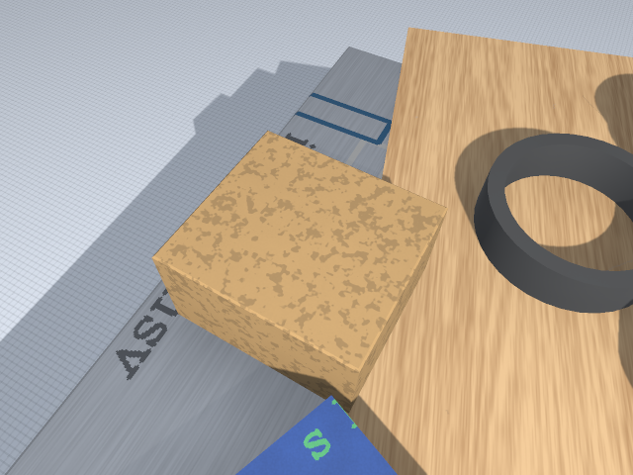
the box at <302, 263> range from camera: 184 millimeters
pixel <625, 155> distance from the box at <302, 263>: 184 millimeters
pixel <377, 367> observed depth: 213 millimeters
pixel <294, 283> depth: 180 millimeters
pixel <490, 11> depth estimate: 1539 millimeters
